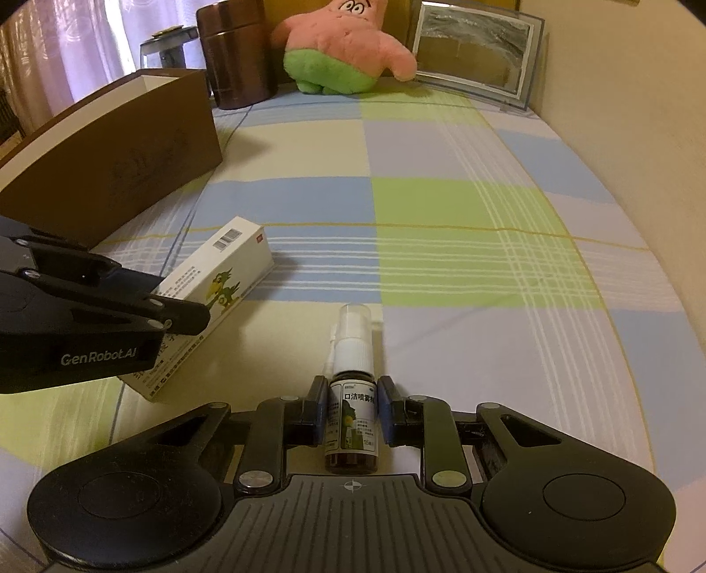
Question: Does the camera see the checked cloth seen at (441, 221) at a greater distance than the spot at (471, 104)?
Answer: no

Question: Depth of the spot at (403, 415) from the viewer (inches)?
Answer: 3.9

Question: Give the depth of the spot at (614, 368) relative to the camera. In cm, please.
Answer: 16.9

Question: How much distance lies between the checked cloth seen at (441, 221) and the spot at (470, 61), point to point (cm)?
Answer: 36.8

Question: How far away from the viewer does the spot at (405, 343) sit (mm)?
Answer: 190

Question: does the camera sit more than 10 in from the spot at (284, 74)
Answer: yes

